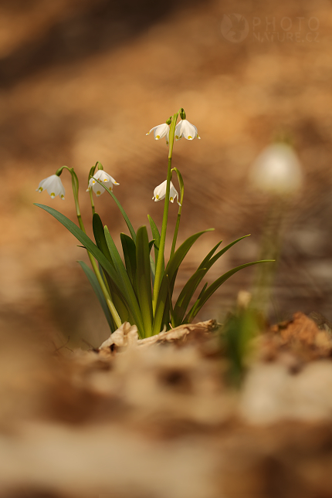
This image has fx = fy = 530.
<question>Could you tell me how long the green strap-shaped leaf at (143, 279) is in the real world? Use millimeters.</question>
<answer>102mm</answer>
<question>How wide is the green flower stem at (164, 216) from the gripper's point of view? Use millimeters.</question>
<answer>4mm</answer>
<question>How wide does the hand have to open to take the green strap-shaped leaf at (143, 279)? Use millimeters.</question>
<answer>14mm</answer>
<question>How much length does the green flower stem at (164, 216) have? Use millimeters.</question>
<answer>191mm</answer>
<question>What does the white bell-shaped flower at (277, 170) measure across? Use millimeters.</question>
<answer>23mm</answer>
